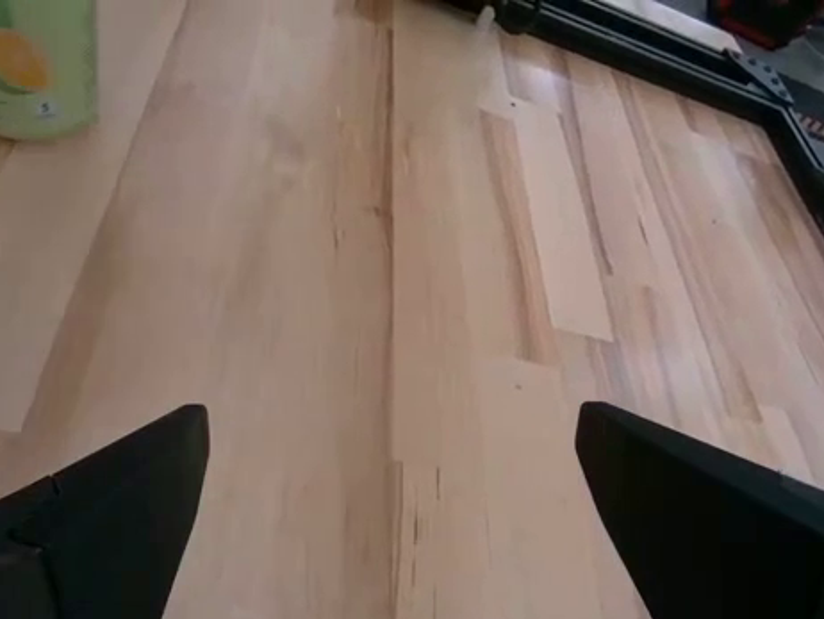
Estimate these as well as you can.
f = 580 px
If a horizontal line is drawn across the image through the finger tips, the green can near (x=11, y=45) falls above it.
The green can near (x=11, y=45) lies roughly 0.225 m from the fingertips.
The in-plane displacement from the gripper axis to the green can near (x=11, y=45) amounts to 0.143 m to the left and 0.080 m up.
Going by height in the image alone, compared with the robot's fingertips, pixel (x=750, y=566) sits lower.
